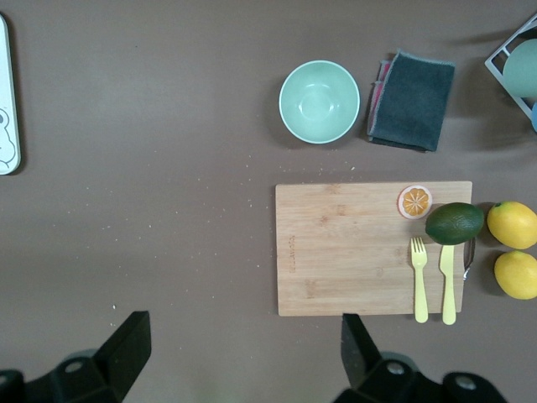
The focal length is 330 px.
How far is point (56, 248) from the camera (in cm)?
58.7
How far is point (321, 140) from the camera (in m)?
0.500
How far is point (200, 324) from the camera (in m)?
0.607
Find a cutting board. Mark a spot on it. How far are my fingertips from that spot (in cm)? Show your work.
Where the fingertips would meet: at (249, 321), depth ≈ 16.4 cm
Cutting board: at (344, 235), depth ≈ 55.5 cm
Ahead = object depth - fingertip depth = 55.5 - 16.4 = 39.1 cm
Right of the fingertips ≈ 13.7 cm
Down from the fingertips ≈ -0.4 cm
Straight-line distance = √(ahead² + right² + down²) = √(39.1² + 13.7² + (-0.4)²) = 41.4 cm
